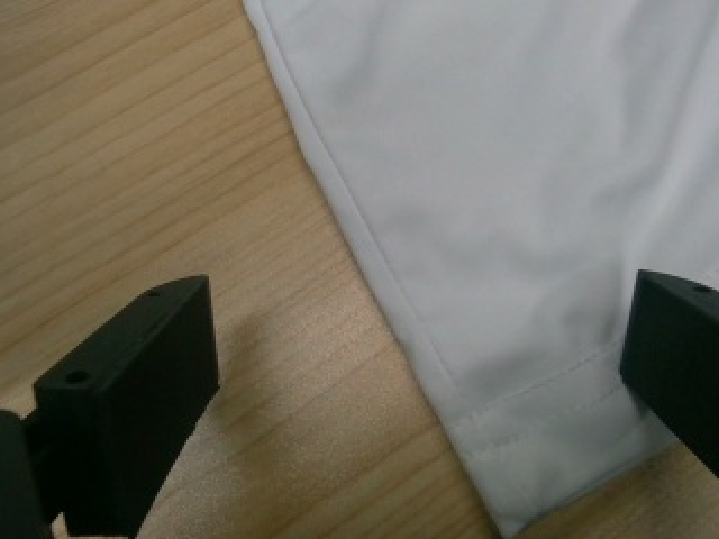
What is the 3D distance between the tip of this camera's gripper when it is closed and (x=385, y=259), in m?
0.012

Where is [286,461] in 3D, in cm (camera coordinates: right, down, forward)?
(-1.5, 4.1, 10.3)

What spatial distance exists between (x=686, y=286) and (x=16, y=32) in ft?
0.608

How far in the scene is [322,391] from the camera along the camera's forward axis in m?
0.108

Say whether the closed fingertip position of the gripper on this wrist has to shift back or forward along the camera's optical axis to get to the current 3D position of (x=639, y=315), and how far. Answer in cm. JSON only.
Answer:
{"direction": "back", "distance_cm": 2.7}

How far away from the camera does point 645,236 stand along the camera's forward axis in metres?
0.116

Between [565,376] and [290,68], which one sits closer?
[565,376]

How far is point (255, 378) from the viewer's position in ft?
0.359

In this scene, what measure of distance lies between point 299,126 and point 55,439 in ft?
0.308

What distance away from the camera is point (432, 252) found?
0.116 m

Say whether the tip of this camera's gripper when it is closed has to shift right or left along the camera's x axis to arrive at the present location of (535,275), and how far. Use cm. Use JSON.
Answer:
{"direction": "right", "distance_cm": 2.9}

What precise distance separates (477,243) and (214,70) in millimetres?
87

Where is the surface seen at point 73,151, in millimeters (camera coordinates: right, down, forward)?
(-76, -31, 131)

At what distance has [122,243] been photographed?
0.399 ft

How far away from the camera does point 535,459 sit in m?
0.100

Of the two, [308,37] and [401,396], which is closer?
[401,396]

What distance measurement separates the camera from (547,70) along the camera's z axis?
0.132m

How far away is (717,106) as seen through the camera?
12.7 centimetres

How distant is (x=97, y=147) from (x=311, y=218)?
6.2cm

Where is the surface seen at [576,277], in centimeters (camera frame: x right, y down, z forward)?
(5.1, 0.2, 11.3)

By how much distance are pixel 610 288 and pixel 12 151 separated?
6.17 inches

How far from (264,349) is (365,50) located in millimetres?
86

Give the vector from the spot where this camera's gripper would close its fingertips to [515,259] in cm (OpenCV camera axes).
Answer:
(2.5, -1.0, 0.1)

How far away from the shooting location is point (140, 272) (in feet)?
0.391
